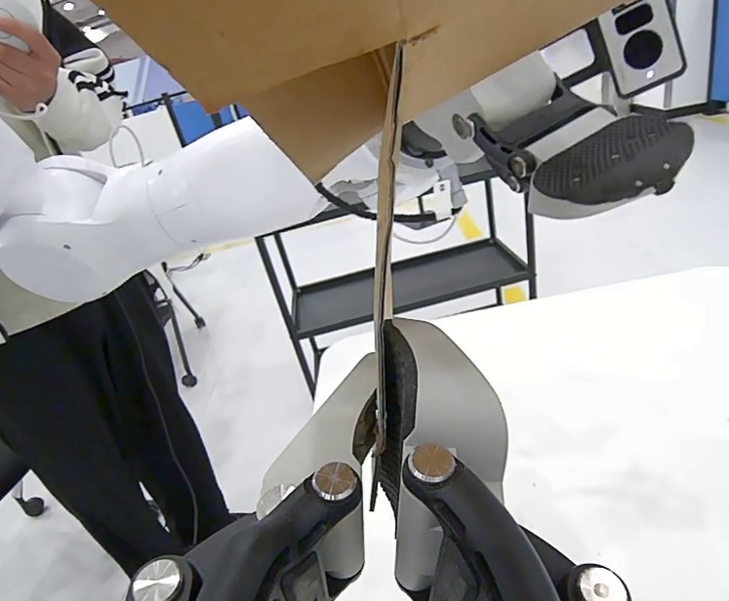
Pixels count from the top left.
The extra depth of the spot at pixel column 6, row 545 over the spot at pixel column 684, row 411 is 0.928 metres.
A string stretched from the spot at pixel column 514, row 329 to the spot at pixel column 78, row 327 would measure 0.596 metres.
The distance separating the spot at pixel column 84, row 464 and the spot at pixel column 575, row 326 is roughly 0.734 metres.
